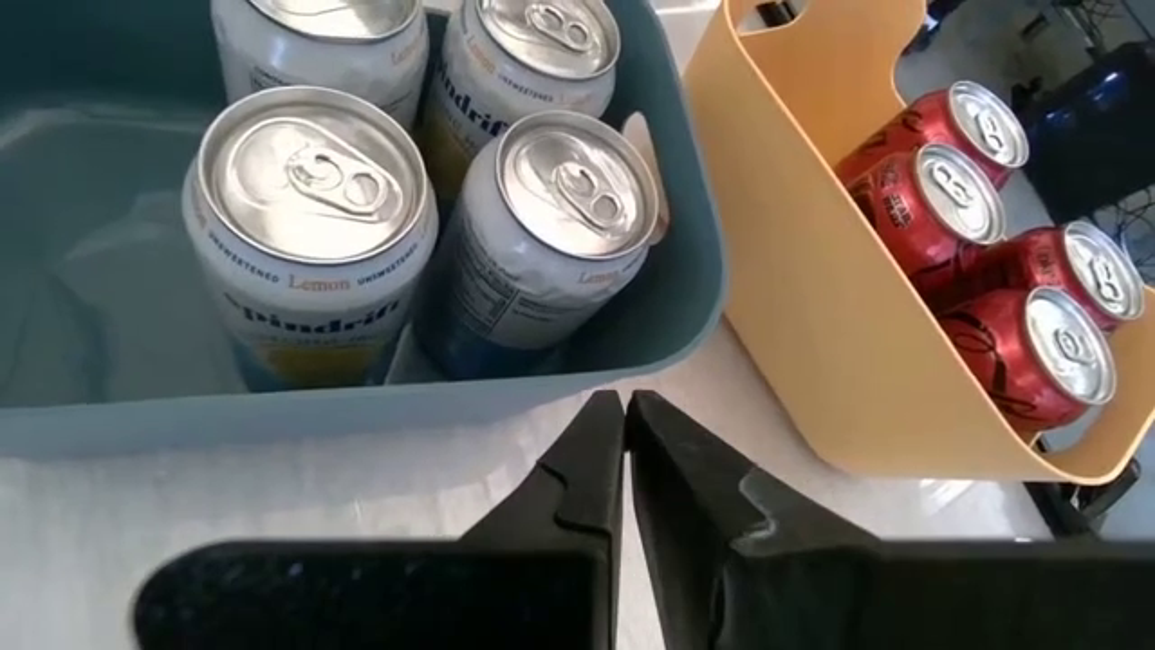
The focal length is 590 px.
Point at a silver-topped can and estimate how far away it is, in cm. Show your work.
Location: (347, 46)
Endpoints: (222, 65), (425, 65)
Apparent size = 425 − 222 = 203 px
Physical size ≈ 5.8 cm
Distance = focal length × physical size / apparent size = 590 × 5.8 / 203 = 16.9 cm
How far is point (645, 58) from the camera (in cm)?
23.1
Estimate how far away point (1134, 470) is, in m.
0.39
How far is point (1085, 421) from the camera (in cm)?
28.8
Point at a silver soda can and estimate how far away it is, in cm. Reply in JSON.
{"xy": [311, 213], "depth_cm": 13.5}
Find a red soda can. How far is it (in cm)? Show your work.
Location: (1024, 334)
Endpoints: (997, 291), (1078, 417)
Apparent size = √((1078 − 997)² + (417 − 291)²) = 150 px
Physical size ≈ 6.2 cm
Distance = focal length × physical size / apparent size = 590 × 6.2 / 150 = 24.4 cm
